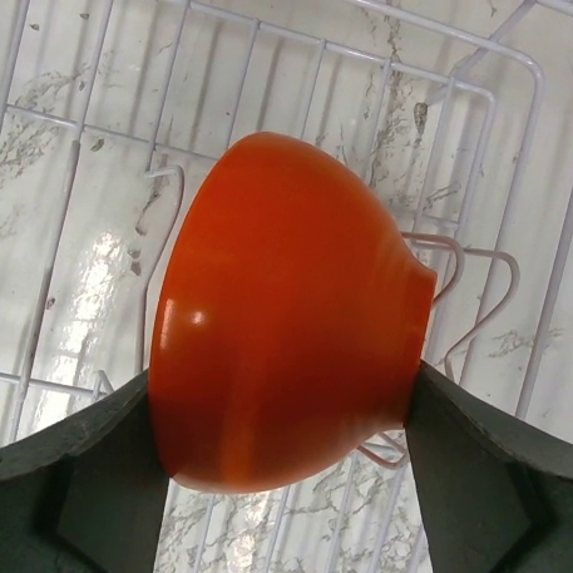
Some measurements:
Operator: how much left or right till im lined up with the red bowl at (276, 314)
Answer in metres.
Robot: left by 0.003 m
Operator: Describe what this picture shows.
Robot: A gripper's dark jaws are around an orange bowl turned on its side at a white wire rack, above a white marble-patterned surface.
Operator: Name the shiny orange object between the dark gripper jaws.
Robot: A bowl
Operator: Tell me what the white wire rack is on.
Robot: The wire rack is on a white marble-patterned surface.
